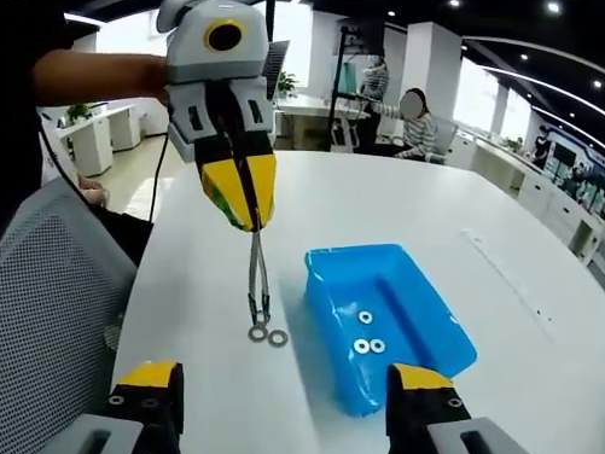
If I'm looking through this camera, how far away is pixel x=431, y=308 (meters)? About 0.228 meters
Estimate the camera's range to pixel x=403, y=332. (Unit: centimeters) About 24.3 centimeters
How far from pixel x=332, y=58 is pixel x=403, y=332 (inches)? About 85.3 inches
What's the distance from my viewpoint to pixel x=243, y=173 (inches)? About 6.4 inches
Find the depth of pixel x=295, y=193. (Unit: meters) About 0.500 meters
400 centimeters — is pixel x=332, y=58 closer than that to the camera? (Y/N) Y
